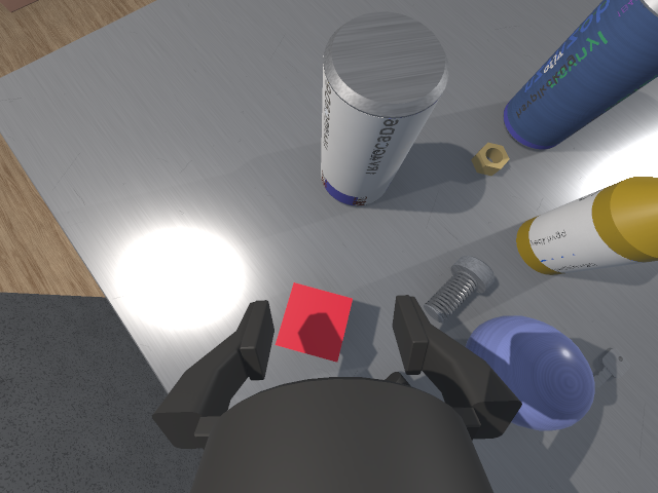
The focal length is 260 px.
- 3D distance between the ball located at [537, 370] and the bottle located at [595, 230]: 10 centimetres
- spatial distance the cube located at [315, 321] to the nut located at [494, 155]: 24 centimetres
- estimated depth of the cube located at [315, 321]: 17 centimetres
